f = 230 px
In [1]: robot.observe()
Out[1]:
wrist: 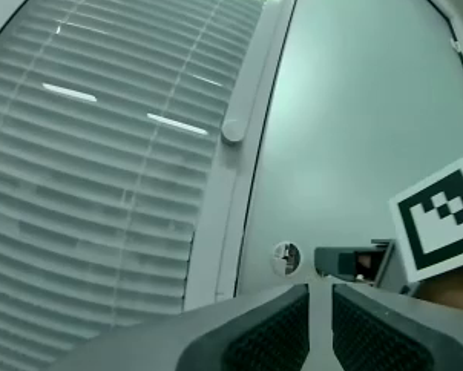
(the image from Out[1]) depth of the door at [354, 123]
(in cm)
approx. 38.2 cm
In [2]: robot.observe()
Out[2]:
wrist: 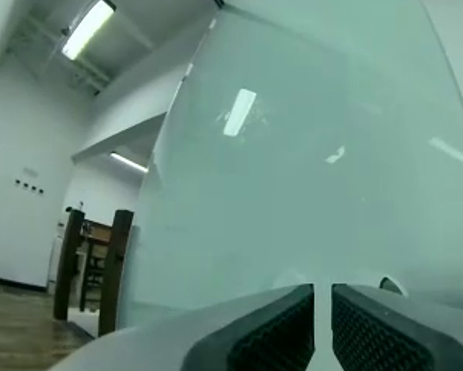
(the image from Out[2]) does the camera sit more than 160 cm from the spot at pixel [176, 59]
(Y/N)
Y
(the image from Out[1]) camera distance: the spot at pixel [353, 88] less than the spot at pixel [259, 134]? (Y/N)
N
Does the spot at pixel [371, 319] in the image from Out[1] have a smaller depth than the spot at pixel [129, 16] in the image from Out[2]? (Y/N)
Y
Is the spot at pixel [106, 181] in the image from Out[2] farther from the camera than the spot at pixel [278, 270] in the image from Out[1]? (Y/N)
Y
